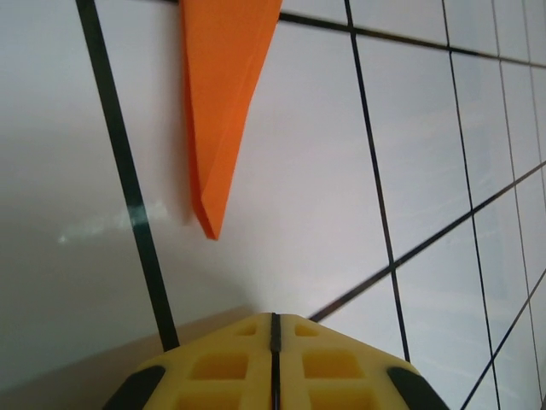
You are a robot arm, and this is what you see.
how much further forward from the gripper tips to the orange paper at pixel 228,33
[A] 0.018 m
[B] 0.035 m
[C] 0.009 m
B
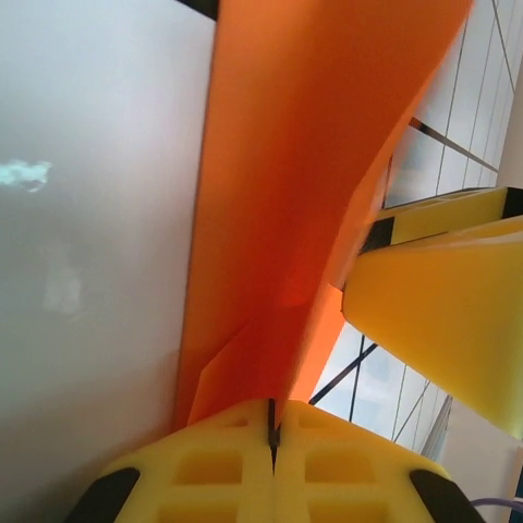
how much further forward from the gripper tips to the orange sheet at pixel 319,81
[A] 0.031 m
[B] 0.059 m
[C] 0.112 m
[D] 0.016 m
A
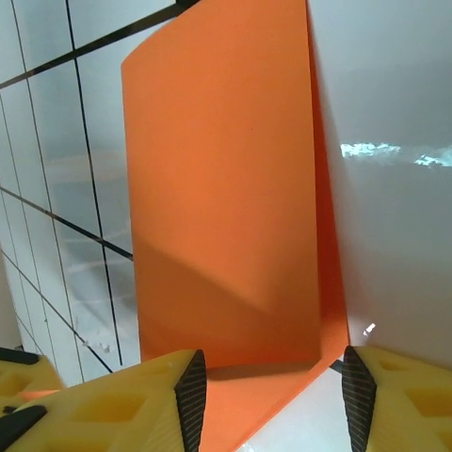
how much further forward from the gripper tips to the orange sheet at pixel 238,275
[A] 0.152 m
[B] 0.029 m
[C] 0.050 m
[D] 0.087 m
B
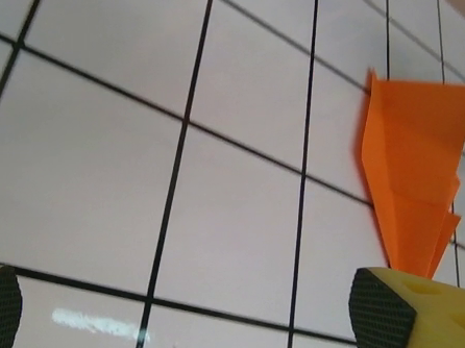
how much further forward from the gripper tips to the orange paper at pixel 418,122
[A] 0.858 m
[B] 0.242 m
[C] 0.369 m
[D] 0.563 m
B
